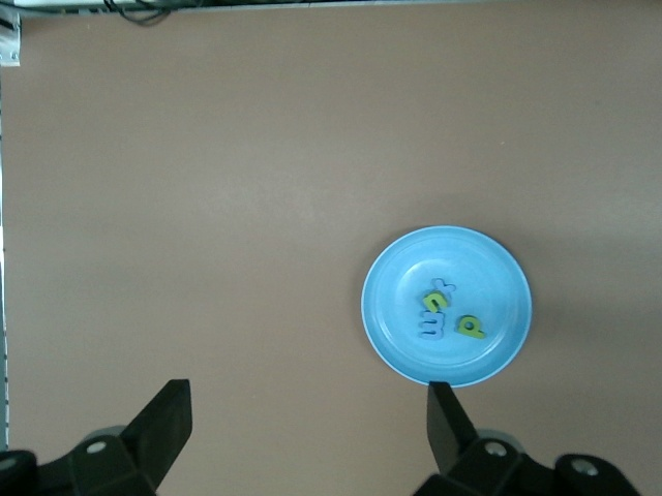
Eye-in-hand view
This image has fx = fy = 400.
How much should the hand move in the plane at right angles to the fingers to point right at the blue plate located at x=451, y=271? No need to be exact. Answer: right: 16 cm, up: 1 cm
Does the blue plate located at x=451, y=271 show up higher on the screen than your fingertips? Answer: yes
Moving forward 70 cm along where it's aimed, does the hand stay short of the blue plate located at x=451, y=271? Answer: no
